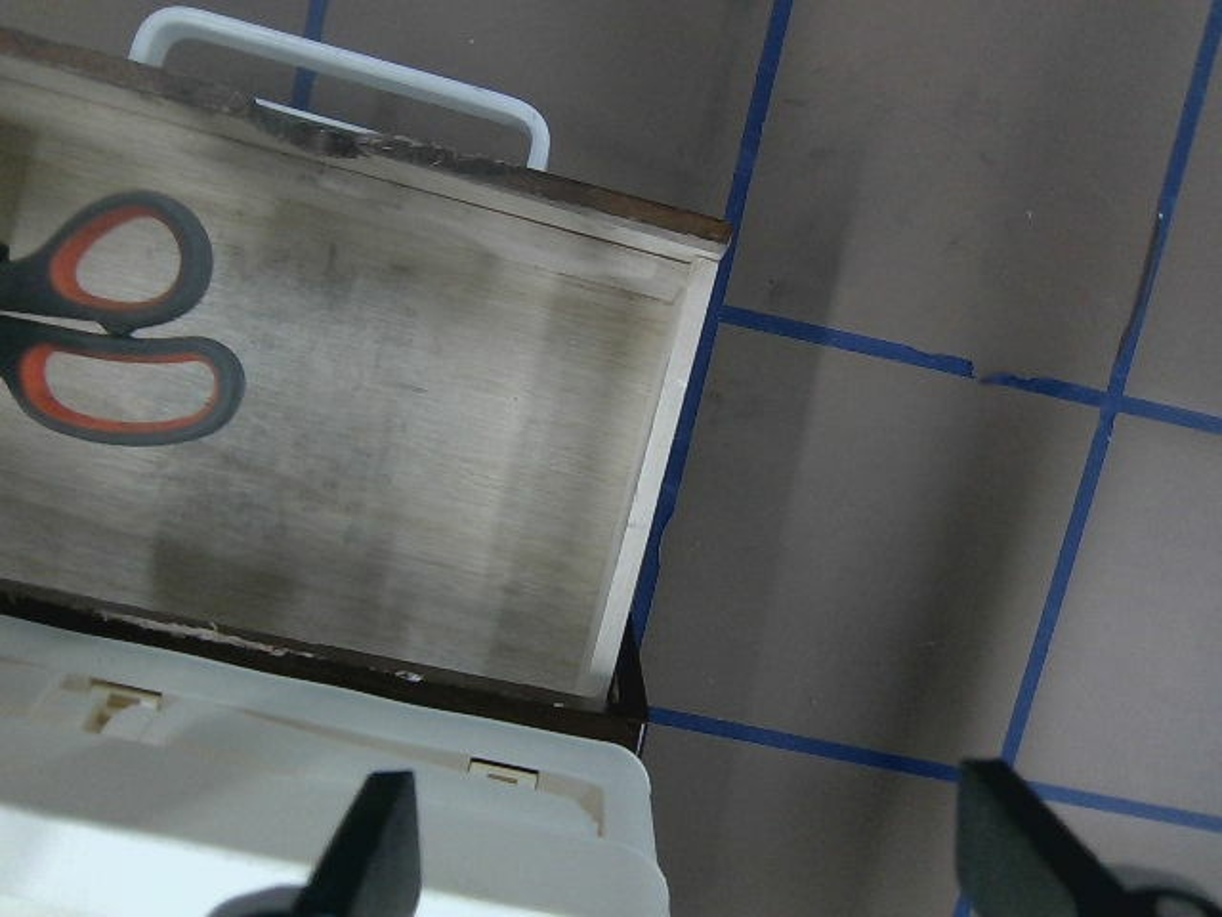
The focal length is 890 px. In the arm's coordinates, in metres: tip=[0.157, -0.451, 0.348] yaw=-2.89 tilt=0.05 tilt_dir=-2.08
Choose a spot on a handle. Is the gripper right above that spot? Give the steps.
Handle: pixel (27, 342)
Going straight down, the gripper lands at: (632, 578)
Error right in the image ≈ -0.252 m
Error up in the image ≈ 0.099 m
Image right, in the arm's axes = (cos(yaw), sin(yaw)) = (cos(-2.89), sin(-2.89)) = (-0.969, -0.249)
Image up, in the arm's axes = (-sin(yaw), cos(yaw)) = (0.249, -0.969)
Move = error right * image right + error up * image up = -0.252 * (-0.969, -0.249) + 0.099 * (0.249, -0.969) = (0.269, -0.033) m
New position = tip + move = (0.157, -0.451) + (0.269, -0.033) = (0.426, -0.484) m
Length of the move = sqrt(0.269^2 + (-0.033)^2) = 0.271 m
Lined up (within 0.02 m)? 0.271 >= 0.02, so no
